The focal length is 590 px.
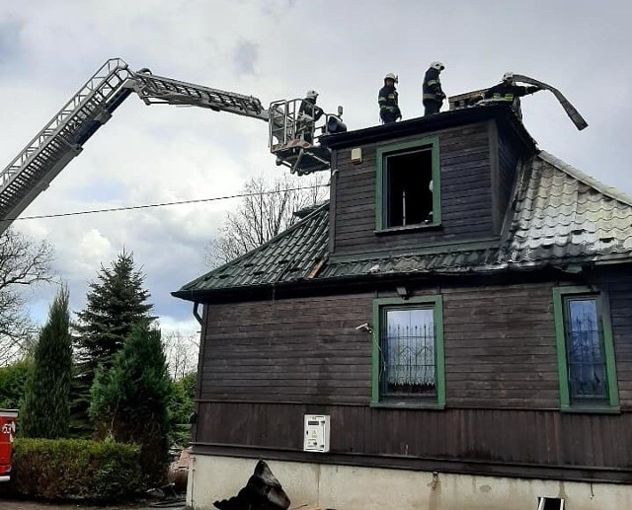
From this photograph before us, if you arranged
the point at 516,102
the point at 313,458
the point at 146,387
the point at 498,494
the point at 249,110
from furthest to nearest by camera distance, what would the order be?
the point at 249,110 → the point at 146,387 → the point at 516,102 → the point at 313,458 → the point at 498,494

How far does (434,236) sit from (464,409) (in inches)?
109

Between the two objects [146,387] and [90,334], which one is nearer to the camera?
[146,387]

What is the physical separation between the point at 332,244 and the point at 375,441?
11.5 ft

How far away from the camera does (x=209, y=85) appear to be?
1770cm

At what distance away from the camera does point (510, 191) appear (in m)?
9.92

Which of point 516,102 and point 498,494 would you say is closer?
point 498,494

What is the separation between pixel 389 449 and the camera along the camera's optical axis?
28.9 feet

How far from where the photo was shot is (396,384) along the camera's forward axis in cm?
909

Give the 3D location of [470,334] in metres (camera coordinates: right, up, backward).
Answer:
(2.25, -1.17, -8.62)

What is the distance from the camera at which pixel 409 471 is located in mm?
8602

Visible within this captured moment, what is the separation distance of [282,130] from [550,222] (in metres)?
9.24

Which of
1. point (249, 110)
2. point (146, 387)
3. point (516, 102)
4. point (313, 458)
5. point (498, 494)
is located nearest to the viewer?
point (498, 494)

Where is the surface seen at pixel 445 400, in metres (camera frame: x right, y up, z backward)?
(1.88, -2.11, -8.55)

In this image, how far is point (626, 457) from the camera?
730 centimetres

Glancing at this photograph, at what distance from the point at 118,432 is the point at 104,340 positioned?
6.12 m

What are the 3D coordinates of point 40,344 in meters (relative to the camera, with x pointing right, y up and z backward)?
(-6.65, -2.17, -14.30)

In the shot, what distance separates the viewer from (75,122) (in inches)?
656

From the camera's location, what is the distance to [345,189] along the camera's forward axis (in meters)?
10.8

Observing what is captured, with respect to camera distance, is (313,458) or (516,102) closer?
(313,458)

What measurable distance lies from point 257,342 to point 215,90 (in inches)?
380

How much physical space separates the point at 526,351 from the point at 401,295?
2.04 metres

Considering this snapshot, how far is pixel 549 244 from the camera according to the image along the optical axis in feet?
28.1
